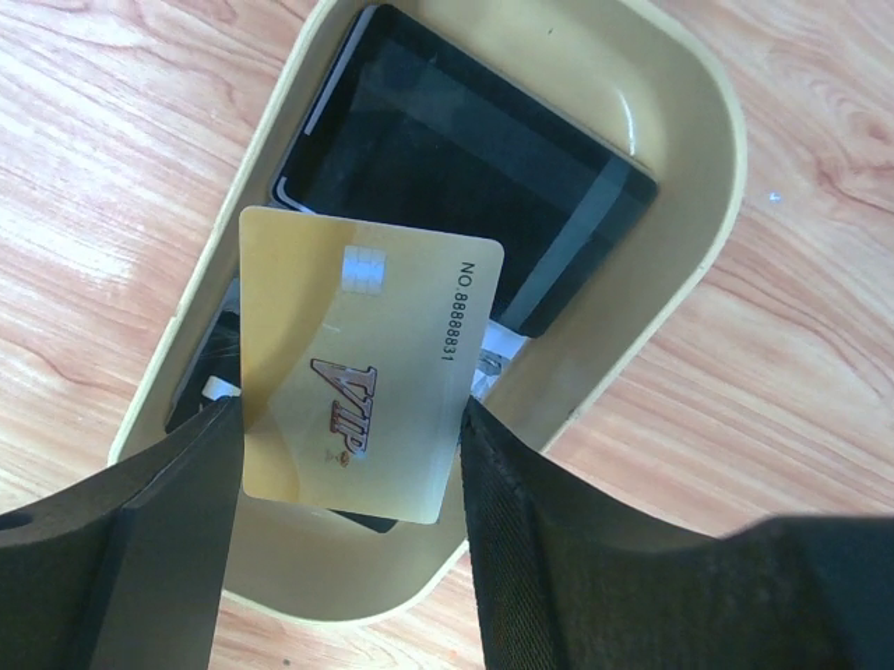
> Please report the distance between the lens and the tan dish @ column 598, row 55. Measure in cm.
15.2cm
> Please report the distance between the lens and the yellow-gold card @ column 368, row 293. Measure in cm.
12.7cm
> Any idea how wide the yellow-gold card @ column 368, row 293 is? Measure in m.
0.053m
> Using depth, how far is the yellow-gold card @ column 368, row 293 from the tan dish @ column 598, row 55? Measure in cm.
8.9cm
